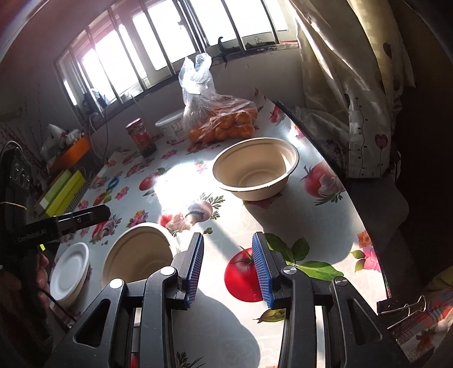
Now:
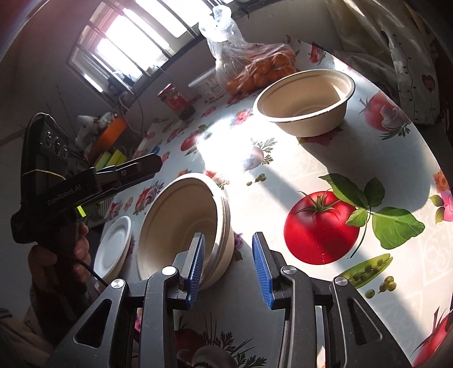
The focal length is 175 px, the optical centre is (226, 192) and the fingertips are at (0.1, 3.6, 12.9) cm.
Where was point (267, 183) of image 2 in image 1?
[213, 236]
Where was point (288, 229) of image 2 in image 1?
[228, 275]
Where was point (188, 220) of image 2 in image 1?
[145, 260]
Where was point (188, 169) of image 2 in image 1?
[145, 211]
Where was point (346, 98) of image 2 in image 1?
[287, 174]
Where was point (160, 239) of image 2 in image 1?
[121, 273]
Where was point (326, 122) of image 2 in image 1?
[267, 192]
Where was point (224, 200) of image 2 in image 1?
[177, 248]
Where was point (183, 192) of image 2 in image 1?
[141, 237]
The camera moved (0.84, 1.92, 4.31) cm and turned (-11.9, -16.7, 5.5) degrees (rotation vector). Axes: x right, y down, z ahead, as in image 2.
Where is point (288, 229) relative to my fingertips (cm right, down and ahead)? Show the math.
Same point in image 1: (228, 275)
Lens distortion: small
Corrected for the turn = (228, 275) rotated by (11.9, 16.7, -5.5) degrees = (285, 234)
Parallax in y = 234 - 229 = 5 px, too small to triangulate
Depth ≈ 14.7 cm
Right of the camera ≈ 5.6 cm
Down from the camera ≈ 3.3 cm
From the fingertips = (right, down, depth) - fingertips = (5.6, 3.3, 14.7) - (0.1, 3.6, 12.9) = (5.5, -0.3, 1.8) cm
Between the fingers? no
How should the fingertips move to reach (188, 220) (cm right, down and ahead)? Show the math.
Same point in image 1: (145, 260)
Lens distortion: too large to triangulate
Depth ≈ 20.6 cm
Right of the camera ≈ -4.6 cm
Down from the camera ≈ 3.4 cm
From the fingertips = (right, down, depth) - fingertips = (-4.6, 3.4, 20.6) - (0.1, 3.6, 12.9) = (-4.7, -0.2, 7.7) cm
Between the fingers? no
